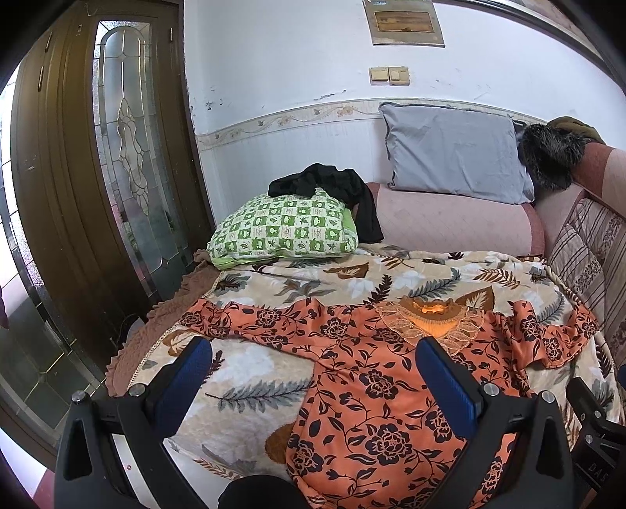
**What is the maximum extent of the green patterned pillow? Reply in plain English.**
I'd put the green patterned pillow at 50.5 cm.

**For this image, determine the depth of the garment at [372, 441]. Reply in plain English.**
I'd estimate 29.4 cm.

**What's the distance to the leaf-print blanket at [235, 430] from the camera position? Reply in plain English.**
About 33.6 cm from the camera.

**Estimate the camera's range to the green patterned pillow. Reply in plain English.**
Its depth is about 74.9 cm.

